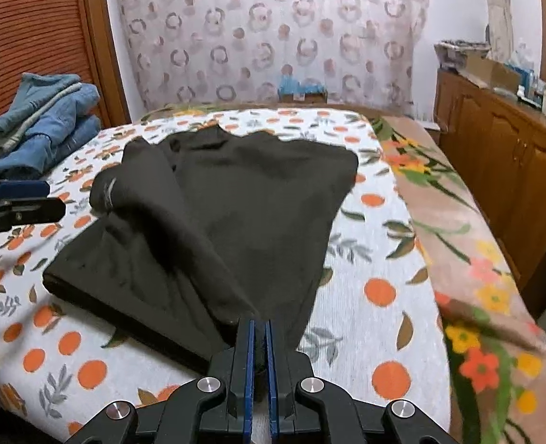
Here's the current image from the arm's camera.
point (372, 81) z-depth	188 cm
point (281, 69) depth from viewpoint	196 cm
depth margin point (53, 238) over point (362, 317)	7 cm
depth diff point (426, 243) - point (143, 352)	45 cm
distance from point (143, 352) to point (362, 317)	13 cm
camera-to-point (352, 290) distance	18 cm
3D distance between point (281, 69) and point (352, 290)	213 cm
